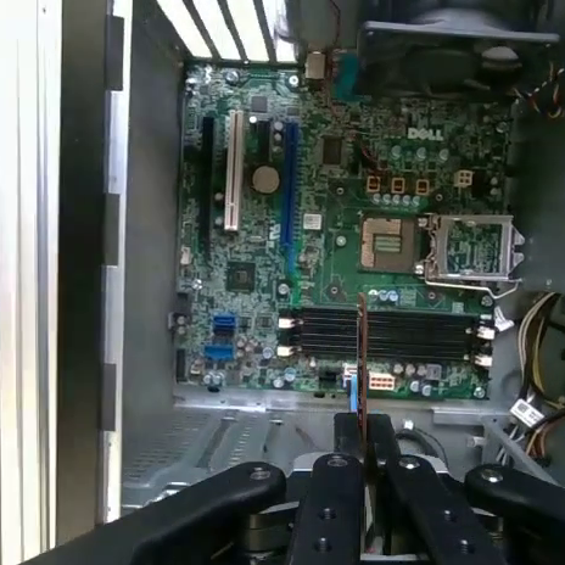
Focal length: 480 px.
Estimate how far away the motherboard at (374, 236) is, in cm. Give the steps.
Actual size ≈ 24.2 cm
Edges: (179, 224), (507, 245)
Size in the image = √((507 − 179)² + (245 − 224)²) = 329 px
Distance from the camera = focal length × actual size ÷ size in the image = 480 × 24.2 ÷ 329 = 35.3 cm
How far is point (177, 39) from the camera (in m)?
0.319
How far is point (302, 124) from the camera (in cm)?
35.6
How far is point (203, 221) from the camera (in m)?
0.355
